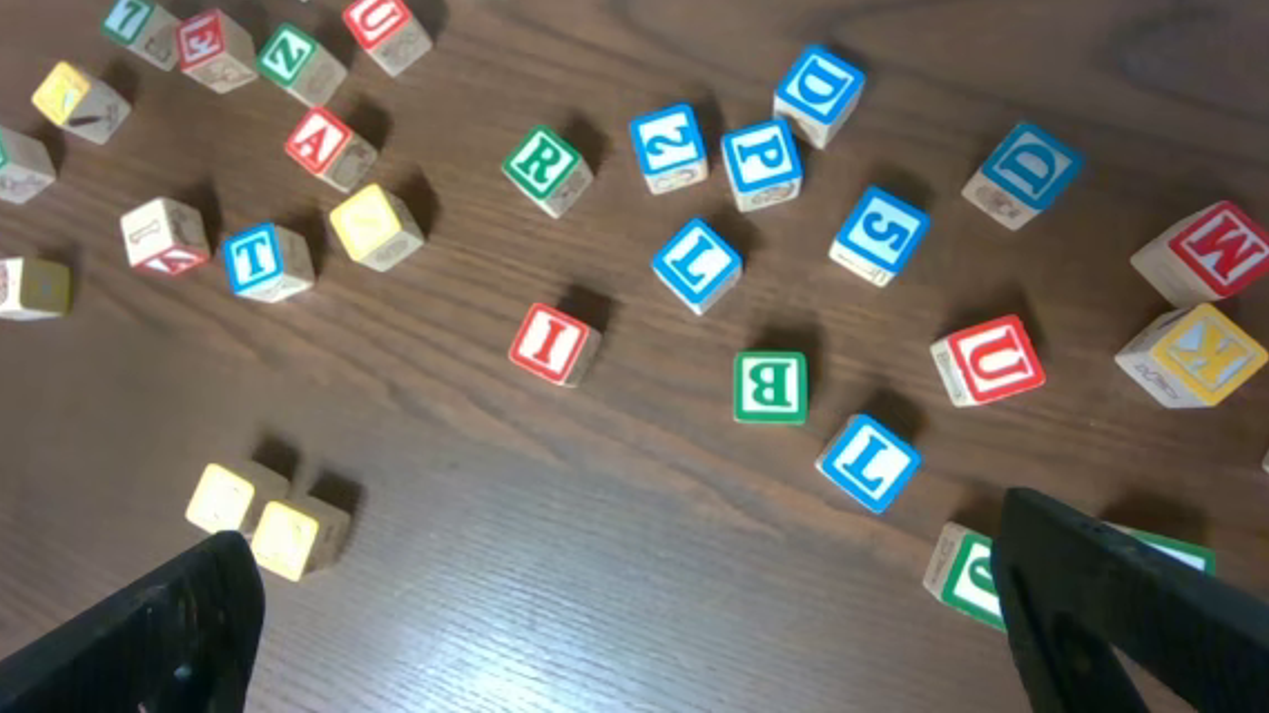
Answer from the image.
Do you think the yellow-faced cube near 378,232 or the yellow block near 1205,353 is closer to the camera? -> yellow block
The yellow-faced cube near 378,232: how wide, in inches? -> 1.4
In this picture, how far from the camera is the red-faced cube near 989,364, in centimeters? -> 29.6
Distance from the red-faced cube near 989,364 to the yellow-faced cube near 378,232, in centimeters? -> 28.5
